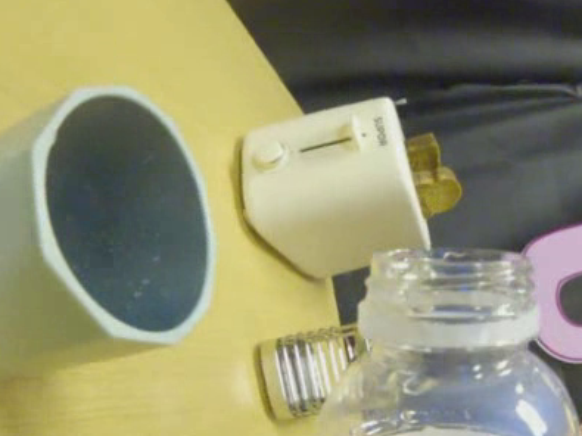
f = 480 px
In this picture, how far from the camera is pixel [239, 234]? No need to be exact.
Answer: 48 cm
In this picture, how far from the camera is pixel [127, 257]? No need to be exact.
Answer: 18 cm
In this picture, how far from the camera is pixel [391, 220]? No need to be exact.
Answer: 50 cm
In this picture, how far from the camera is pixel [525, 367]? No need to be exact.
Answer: 8 cm
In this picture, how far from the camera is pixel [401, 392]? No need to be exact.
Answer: 9 cm
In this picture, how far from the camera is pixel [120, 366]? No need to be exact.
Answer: 26 cm
